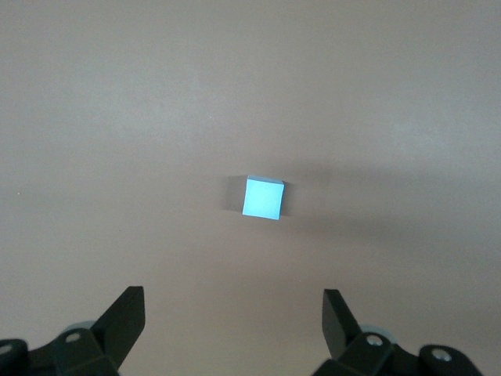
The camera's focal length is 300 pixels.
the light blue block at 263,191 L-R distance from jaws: right by 2.7 cm
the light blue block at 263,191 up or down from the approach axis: up
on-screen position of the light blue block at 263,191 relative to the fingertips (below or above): above
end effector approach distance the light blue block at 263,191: 33.7 cm
